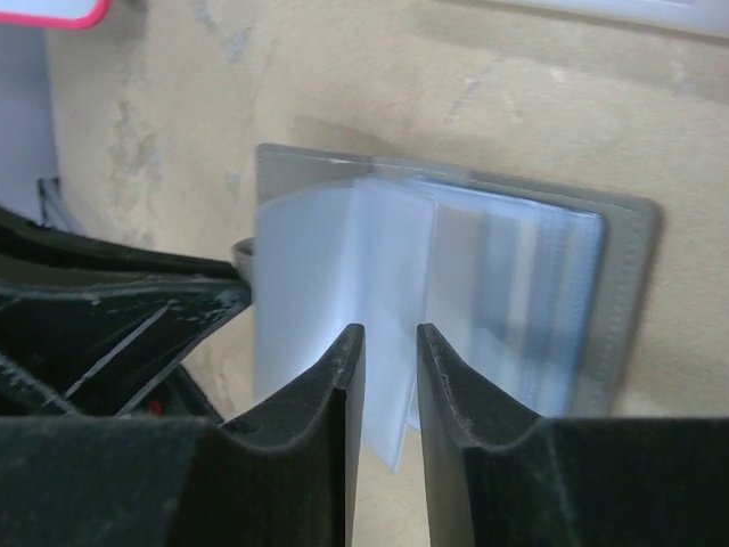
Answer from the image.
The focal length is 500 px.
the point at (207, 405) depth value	377 millimetres.
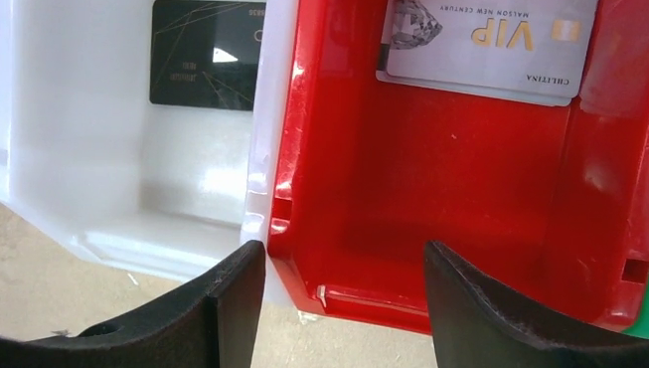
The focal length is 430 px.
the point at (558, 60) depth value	189 millimetres.
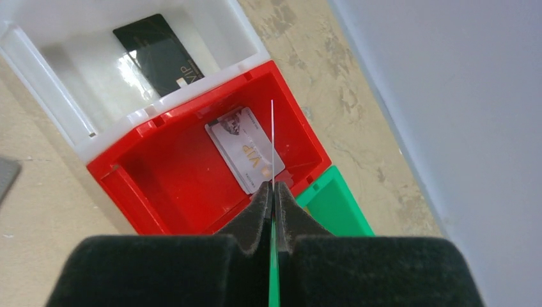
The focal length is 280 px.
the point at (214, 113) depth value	280 millimetres.
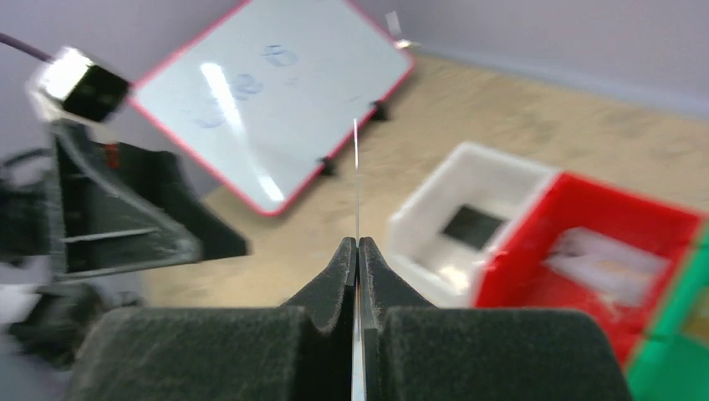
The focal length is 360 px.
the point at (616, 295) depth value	343 millimetres.
